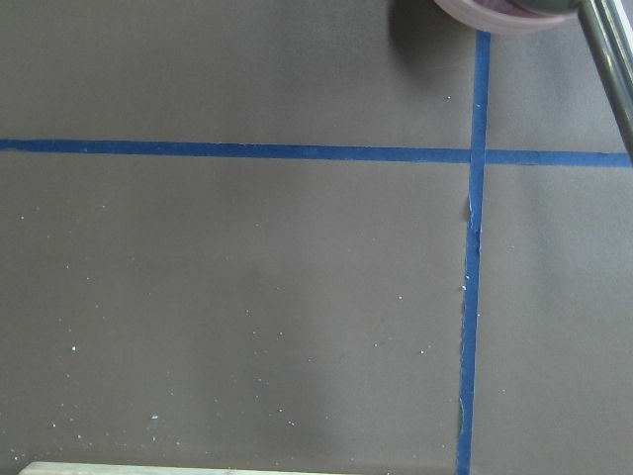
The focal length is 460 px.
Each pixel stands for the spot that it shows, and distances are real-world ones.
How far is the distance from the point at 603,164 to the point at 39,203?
1.365 ft

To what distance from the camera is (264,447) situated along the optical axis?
34.5 cm

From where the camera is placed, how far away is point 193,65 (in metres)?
0.34

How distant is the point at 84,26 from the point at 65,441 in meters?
0.32

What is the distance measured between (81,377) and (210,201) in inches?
6.59

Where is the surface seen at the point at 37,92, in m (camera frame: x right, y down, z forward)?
(-0.210, -0.107, 0.341)

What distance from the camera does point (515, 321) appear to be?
333mm

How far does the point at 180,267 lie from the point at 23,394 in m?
0.16

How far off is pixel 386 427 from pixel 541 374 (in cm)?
12.0

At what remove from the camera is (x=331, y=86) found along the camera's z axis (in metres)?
0.33

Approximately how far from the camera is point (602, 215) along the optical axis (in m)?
0.33

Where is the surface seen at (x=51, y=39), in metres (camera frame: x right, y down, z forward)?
(-0.198, -0.147, 0.339)

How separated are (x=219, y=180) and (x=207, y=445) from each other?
0.658 ft

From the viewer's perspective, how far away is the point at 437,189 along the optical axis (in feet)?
1.09

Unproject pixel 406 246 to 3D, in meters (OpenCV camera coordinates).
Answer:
(0.065, 0.008, 0.334)

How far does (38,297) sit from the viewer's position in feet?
1.14

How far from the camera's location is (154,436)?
13.69 inches

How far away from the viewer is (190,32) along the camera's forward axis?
335mm
